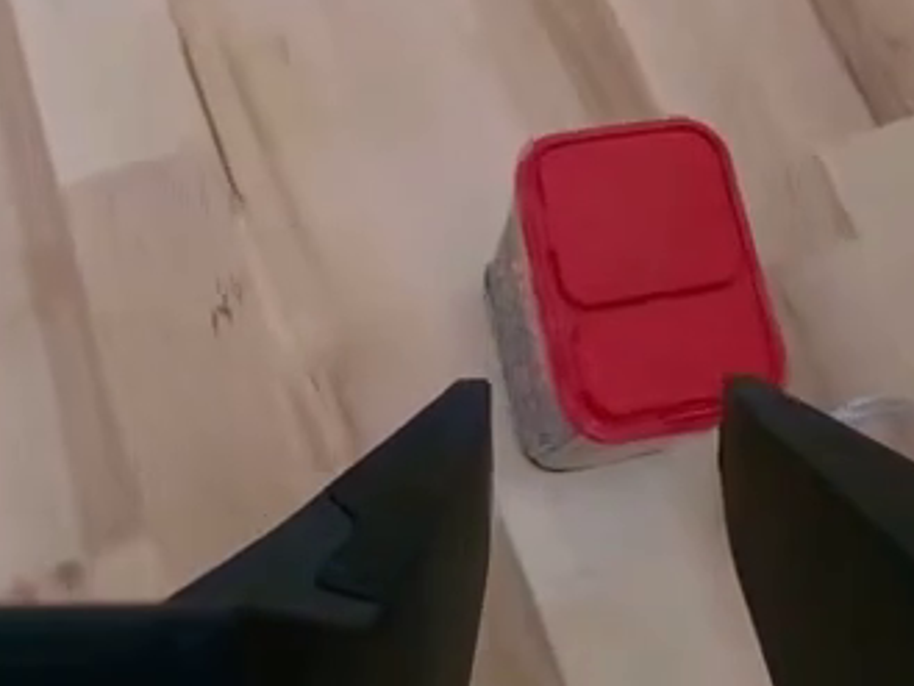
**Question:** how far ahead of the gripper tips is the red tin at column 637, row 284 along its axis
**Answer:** 0.074 meters

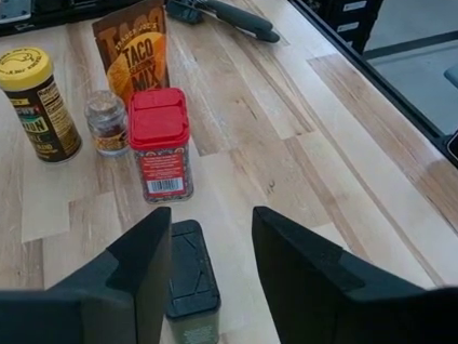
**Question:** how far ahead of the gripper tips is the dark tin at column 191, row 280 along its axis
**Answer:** 0.063 meters

